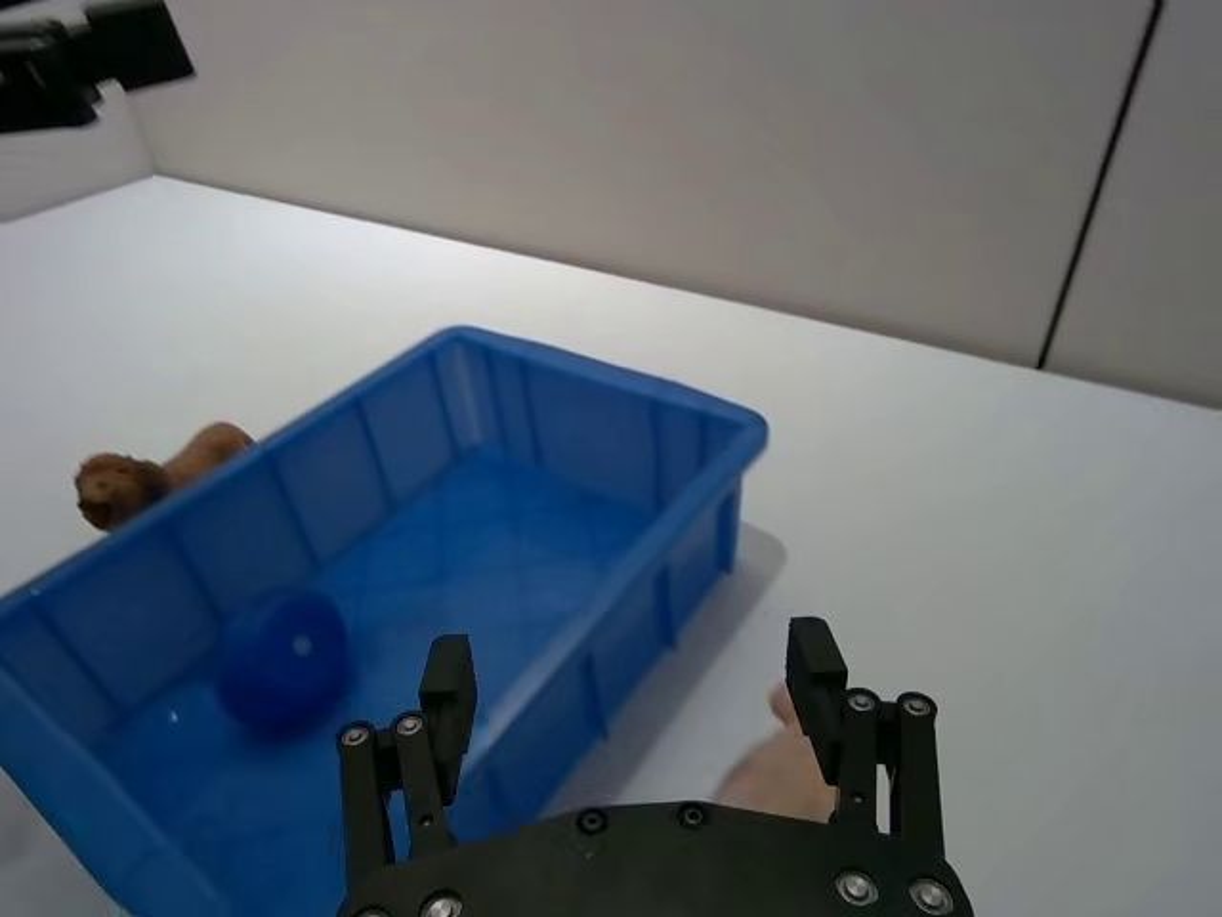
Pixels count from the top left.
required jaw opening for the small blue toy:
4.7 centimetres
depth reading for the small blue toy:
27.9 centimetres
